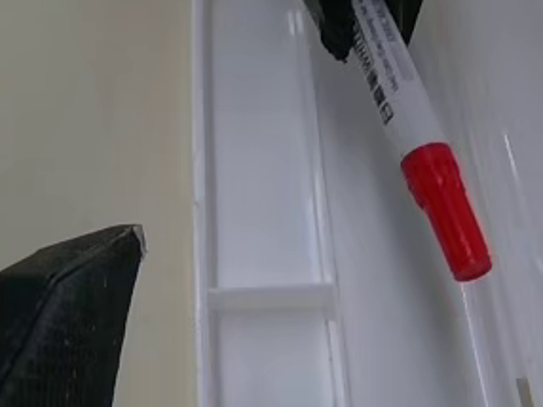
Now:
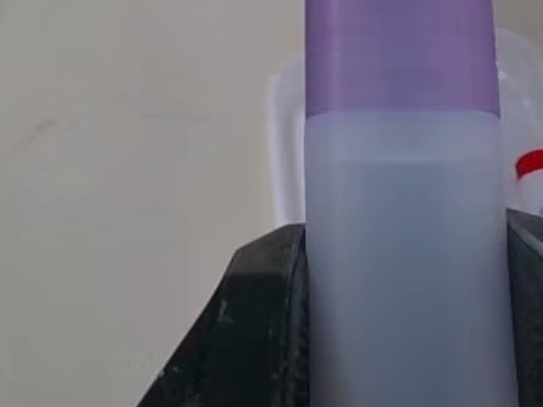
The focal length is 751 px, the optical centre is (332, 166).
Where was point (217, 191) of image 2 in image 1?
[147, 48]
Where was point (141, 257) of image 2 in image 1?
[77, 92]
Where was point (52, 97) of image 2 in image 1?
out of view
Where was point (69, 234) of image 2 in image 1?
[13, 67]
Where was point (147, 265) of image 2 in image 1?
[82, 99]
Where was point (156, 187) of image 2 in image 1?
[94, 38]
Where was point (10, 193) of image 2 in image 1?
out of view
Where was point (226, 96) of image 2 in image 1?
out of view
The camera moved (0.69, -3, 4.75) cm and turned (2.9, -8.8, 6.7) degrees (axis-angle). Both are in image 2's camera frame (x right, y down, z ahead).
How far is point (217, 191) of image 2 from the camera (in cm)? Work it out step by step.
Match in image 1: (147, 48)
Lens distortion: small
With the camera's turn undone = (147, 48) rotated by (-2.9, 8.8, -6.7) degrees = (256, 104)
Shift in y = 104 - 191 = -87 px
Pixels from centre = 104 - 166 = -62 px
Depth = (focal length * move down - pixels from centre * move ahead) / shift = (751 * (-3) - (-62) * 4.75) / (-87) = (-2253 - (-294.5)) / (-87) = -1958.5 / (-87) = 22.5 cm
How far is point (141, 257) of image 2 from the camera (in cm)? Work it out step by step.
Match in image 1: (77, 92)
Lens distortion: small
With the camera's turn undone = (77, 92) rotated by (-2.9, 8.8, -6.7) degrees = (196, 155)
Shift in y = 155 - 257 = -102 px
Pixels from centre = 155 - 166 = -11 px
Depth = (focal length * move down - pixels from centre * move ahead) / shift = (751 * (-3) - (-11) * 4.75) / (-102) = (-2253 - (-52.25)) / (-102) = -2200.75 / (-102) = 21.6 cm
